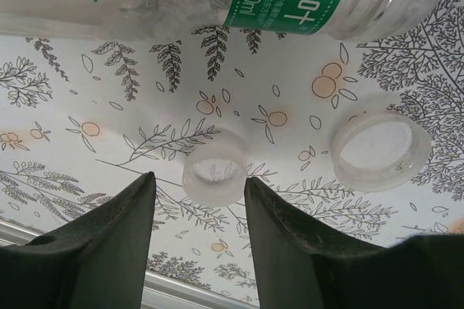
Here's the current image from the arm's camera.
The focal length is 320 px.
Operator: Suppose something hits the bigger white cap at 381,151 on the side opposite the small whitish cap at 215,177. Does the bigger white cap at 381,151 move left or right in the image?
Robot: left
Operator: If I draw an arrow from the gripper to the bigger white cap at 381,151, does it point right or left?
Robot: right
